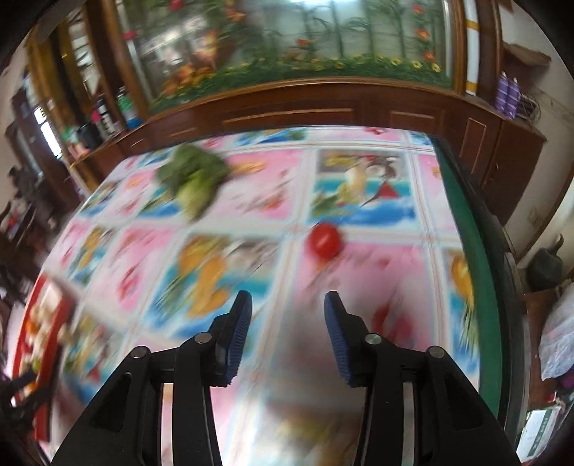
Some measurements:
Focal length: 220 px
Determine whether the tomato located at <325, 240> is wider than 8 cm. Reply YES or NO.
Answer:
NO
